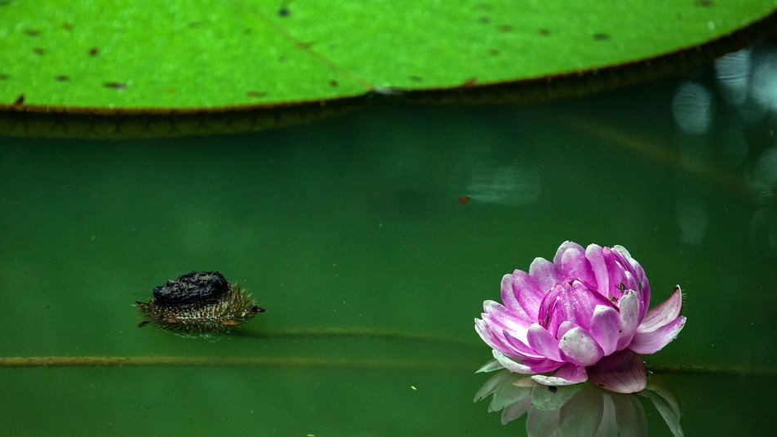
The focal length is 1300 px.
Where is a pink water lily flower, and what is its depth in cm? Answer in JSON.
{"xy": [579, 321], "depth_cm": 133.2}
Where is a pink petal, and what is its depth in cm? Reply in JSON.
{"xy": [525, 367], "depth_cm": 133.6}
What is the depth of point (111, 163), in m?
1.837
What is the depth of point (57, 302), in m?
1.540
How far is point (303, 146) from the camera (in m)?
1.872
